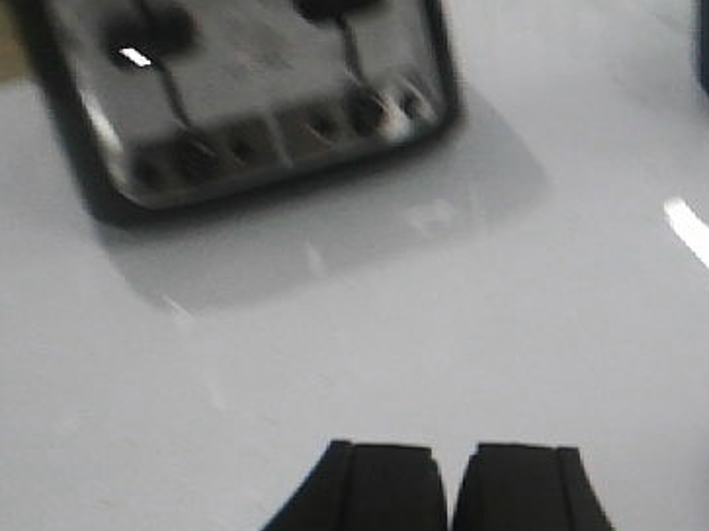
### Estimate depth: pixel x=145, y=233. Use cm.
Roughly 66.4 centimeters from the viewpoint.

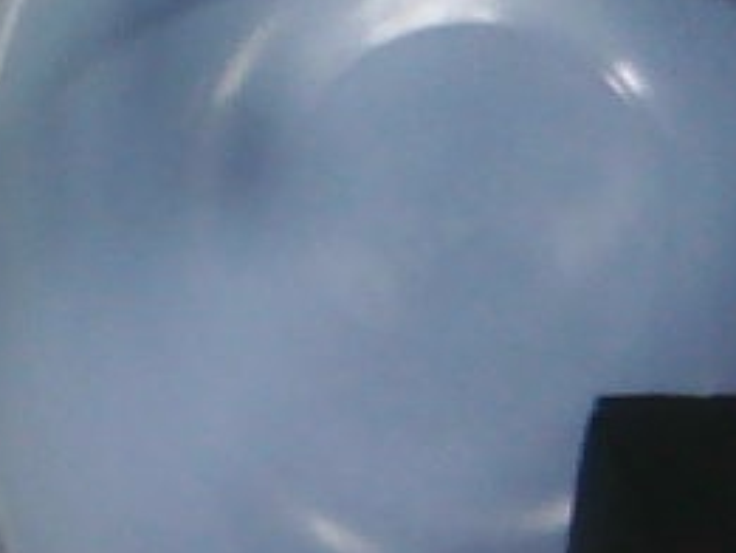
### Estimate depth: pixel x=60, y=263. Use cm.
Roughly 15.4 centimeters from the viewpoint.

